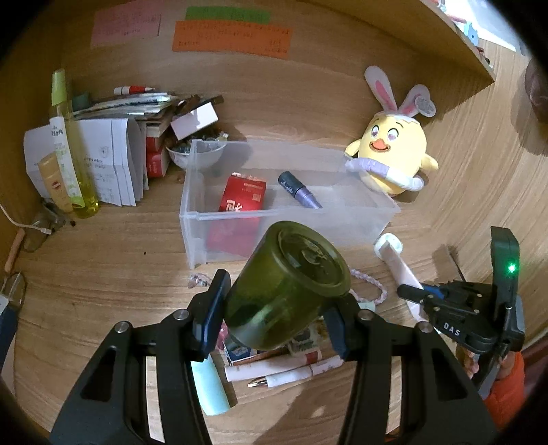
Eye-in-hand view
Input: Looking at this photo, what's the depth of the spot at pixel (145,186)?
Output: Roughly 0.289 metres.
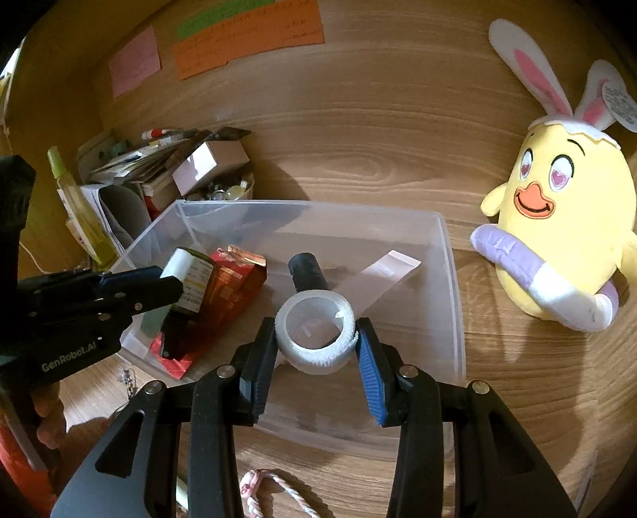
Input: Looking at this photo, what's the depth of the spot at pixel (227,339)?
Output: Roughly 0.194 metres.
